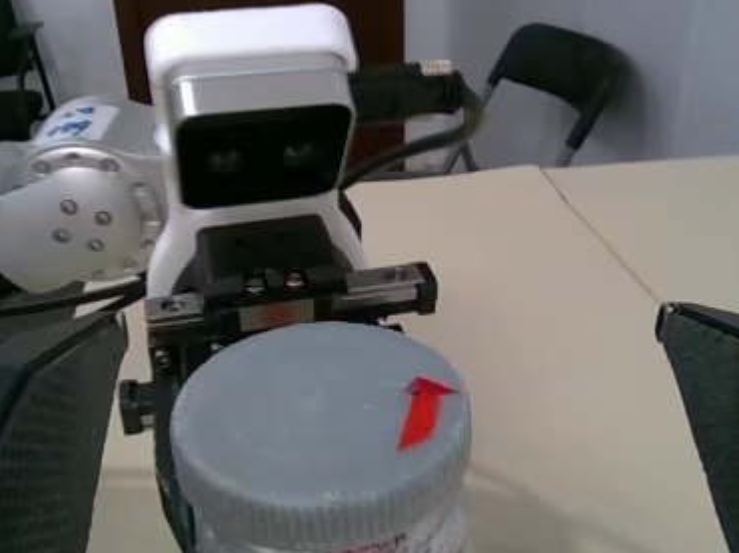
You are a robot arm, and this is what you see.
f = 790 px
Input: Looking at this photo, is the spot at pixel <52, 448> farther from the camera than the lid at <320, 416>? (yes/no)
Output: no
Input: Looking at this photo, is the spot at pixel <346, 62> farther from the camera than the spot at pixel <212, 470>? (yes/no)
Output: yes
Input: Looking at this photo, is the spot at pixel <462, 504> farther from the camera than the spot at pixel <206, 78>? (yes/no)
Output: no
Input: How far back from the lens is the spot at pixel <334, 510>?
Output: 0.105m
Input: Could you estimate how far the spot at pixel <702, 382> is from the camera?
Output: 0.095m
